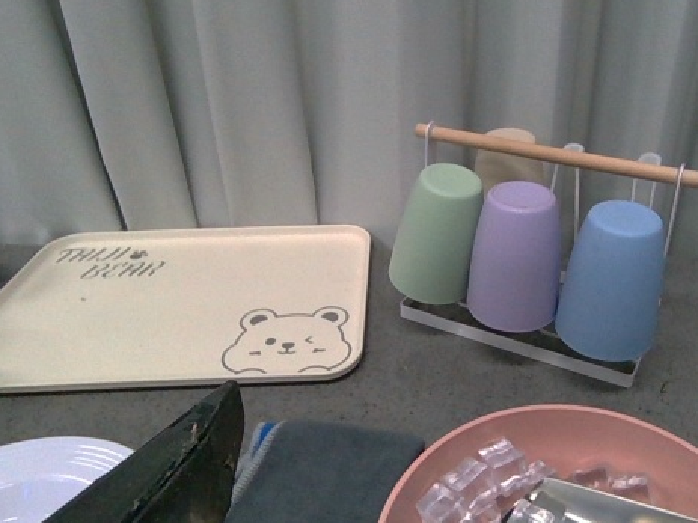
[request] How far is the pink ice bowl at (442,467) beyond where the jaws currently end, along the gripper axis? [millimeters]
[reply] Close to 150 millimeters.
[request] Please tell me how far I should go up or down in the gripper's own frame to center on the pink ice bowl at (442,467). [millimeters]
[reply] Move 191 millimeters down.
